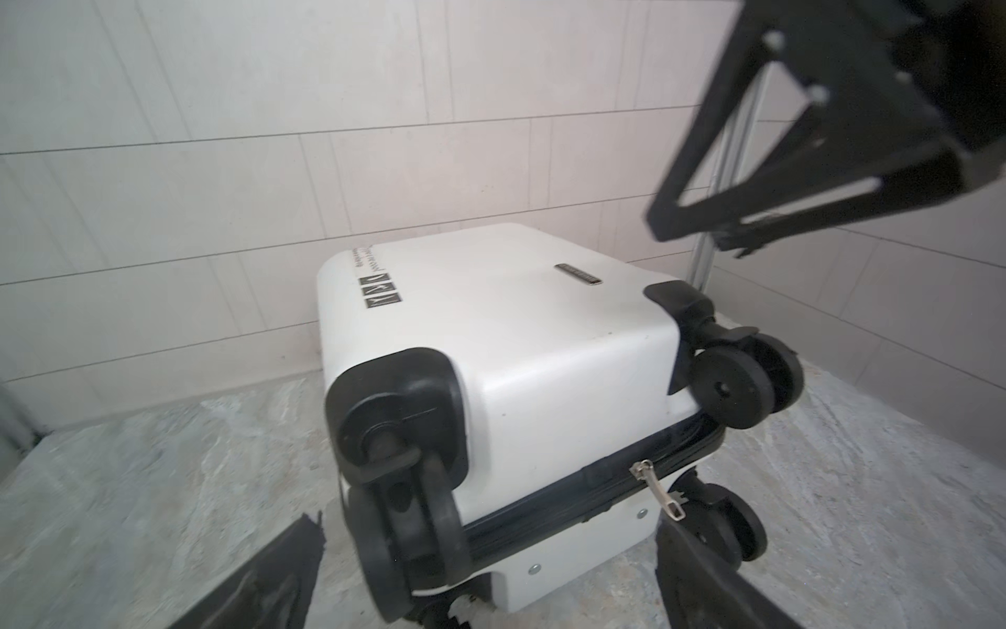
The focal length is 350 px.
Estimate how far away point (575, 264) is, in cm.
33.9
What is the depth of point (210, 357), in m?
0.566
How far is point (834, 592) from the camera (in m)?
0.298
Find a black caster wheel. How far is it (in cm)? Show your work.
Position in the image: (731, 385)
Endpoints: (702, 409), (759, 363)
Span in pixels = √((759 - 702)² + (409 - 363)²) = 73 px
Real span ≈ 4.9 cm
Distance = focal length · real span / span in pixels = 350 · 4.9 / 73 = 23.5 cm
